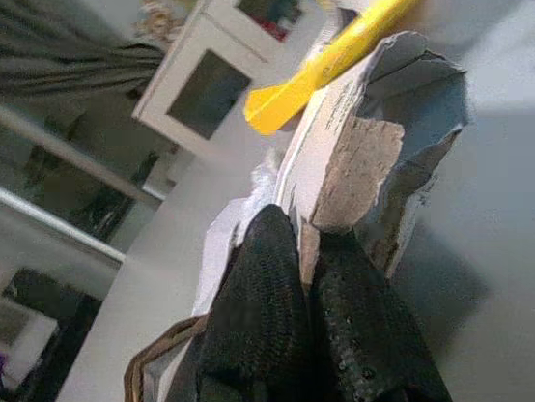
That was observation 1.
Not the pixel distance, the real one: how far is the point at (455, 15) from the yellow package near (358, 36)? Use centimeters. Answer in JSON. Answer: {"result_cm": 6.9}
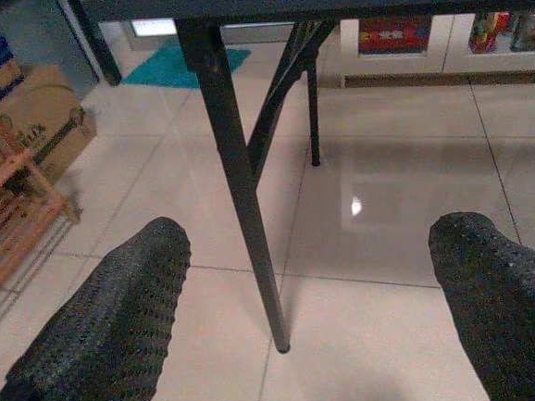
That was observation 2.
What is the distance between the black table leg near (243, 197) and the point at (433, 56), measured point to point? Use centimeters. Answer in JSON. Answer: {"result_cm": 108.8}
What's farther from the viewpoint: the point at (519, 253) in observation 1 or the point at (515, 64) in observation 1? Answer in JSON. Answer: {"result": "point at (515, 64) in observation 1"}
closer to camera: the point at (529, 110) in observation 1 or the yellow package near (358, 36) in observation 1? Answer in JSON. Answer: {"result": "point at (529, 110) in observation 1"}
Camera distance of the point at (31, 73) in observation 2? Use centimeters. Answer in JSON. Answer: {"result_cm": 119.0}
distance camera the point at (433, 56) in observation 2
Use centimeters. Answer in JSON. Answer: {"result_cm": 124.8}
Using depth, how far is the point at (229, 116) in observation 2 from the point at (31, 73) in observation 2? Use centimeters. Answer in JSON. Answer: {"result_cm": 110.4}
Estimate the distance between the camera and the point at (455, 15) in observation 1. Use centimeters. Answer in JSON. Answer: {"result_cm": 18.7}
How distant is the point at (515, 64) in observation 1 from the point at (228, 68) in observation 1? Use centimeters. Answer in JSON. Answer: {"result_cm": 97.8}
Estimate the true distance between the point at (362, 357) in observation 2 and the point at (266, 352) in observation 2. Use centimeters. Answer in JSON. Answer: {"result_cm": 20.0}
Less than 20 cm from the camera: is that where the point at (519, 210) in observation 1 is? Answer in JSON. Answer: {"result": true}
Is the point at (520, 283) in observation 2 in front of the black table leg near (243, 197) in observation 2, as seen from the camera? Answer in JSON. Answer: {"result": true}
